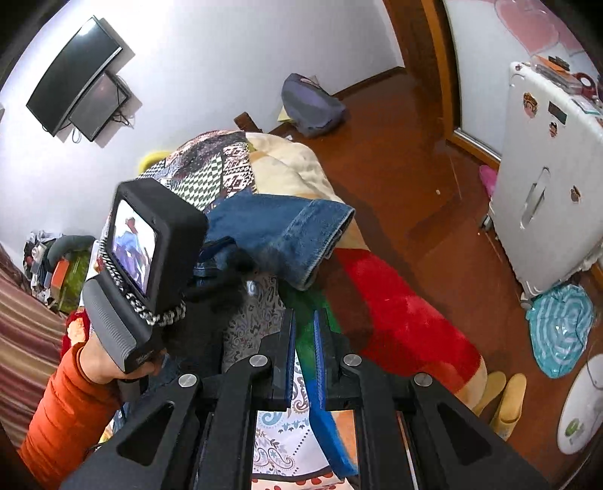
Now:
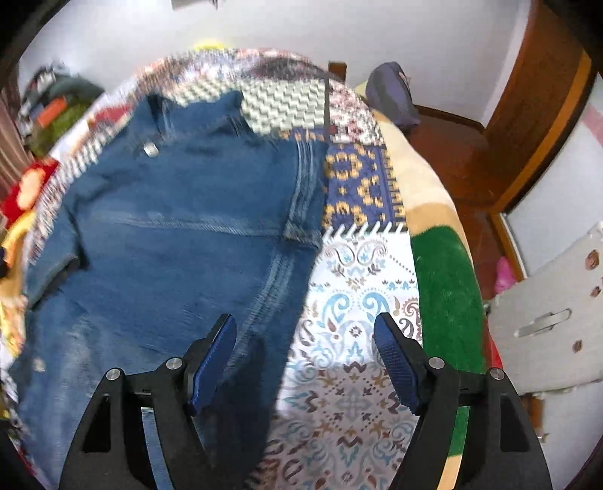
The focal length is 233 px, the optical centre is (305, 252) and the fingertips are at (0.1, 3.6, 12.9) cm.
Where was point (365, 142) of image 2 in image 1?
[242, 187]
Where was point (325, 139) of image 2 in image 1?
[220, 202]
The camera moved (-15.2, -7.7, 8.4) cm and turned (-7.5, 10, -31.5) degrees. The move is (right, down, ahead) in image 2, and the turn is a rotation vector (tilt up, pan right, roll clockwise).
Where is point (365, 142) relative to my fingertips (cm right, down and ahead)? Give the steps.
Match in image 1: (242, 187)
Lens distortion: too large to triangulate
Estimated depth ≈ 25.1 cm
Right of the camera ≈ 7.3 cm
Down from the camera ≈ -13.3 cm
From the fingertips = (right, down, depth) - fingertips = (7.3, -13.3, 25.1) - (0.1, 3.6, 12.9) = (7.2, -16.9, 12.2) cm
Is that point where the fingertips would close? no
